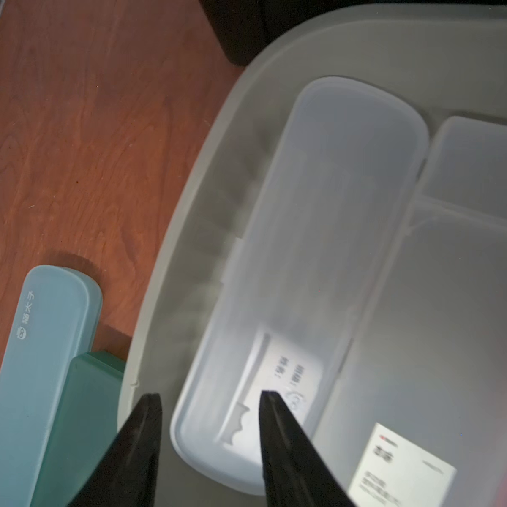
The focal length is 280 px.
Input: How wide is the pencil case, for grasping purposes? (Unit: inches) Roughly is fine. Digits only.
Output: 3
Input: The length of the pencil case is what? (Unit: inches) Roughly is fine. Digits only.
Output: 9
